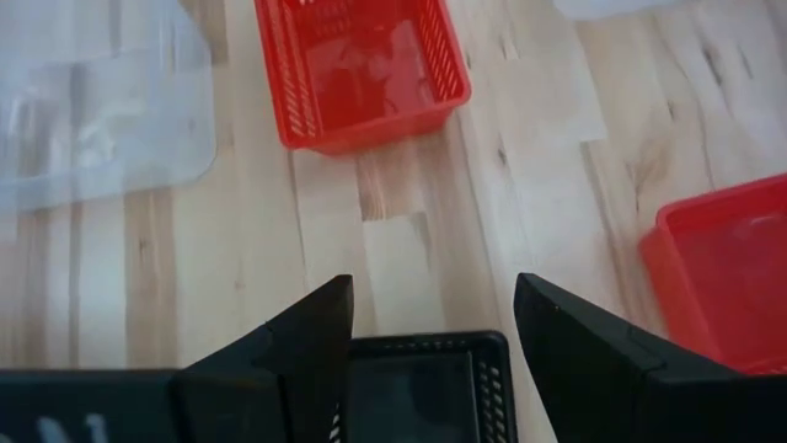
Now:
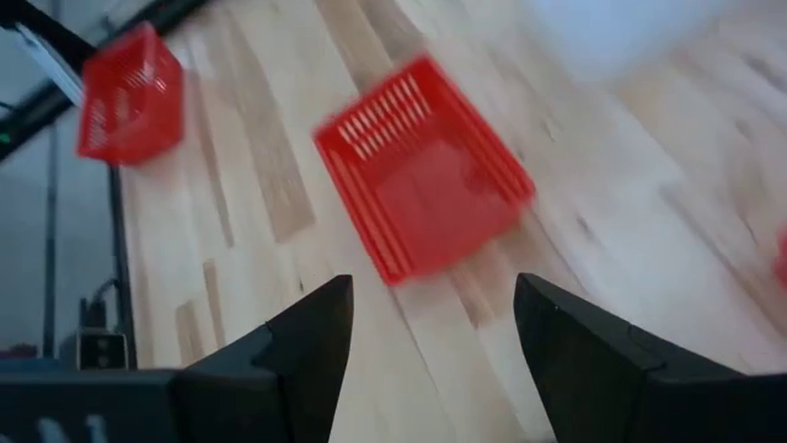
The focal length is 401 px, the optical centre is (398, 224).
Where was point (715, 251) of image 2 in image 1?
[602, 215]
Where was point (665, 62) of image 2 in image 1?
[639, 21]
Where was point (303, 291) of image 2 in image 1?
[190, 130]
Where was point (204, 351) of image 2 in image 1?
[52, 162]
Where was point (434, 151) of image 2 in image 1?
[383, 26]
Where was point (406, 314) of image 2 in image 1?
[297, 187]
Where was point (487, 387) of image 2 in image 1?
[355, 279]
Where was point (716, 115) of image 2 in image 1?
[658, 91]
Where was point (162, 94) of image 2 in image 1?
out of view
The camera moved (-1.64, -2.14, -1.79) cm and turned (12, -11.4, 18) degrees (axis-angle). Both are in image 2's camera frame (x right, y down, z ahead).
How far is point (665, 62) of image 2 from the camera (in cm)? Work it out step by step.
Same point in image 1: (639, 21)
Lens distortion: small
Without the rotation = (639, 21) rotated by (-12, 11.4, -18) degrees = (660, 22)
Shift in y = 22 - 62 = -40 px
Pixels from centre = 22 - 224 = -202 px
Depth = (focal length * move down - pixels from centre * move ahead) / shift = (401 * (-2.14) - (-202) * (-1.79)) / (-40) = (-858.14 - 361.58) / (-40) = -1219.72 / (-40) = 30.5 cm
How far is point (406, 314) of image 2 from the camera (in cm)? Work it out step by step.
Same point in image 1: (297, 187)
Lens distortion: small
Without the rotation = (297, 187) rotated by (-12, 11.4, -18) degrees = (384, 290)
Shift in y = 290 - 314 = -24 px
Pixels from centre = 290 - 224 = 66 px
Depth = (focal length * move down - pixels from centre * move ahead) / shift = (401 * (-2.14) - 66 * (-1.79)) / (-24) = (-858.14 - (-118.14)) / (-24) = -740 / (-24) = 30.8 cm
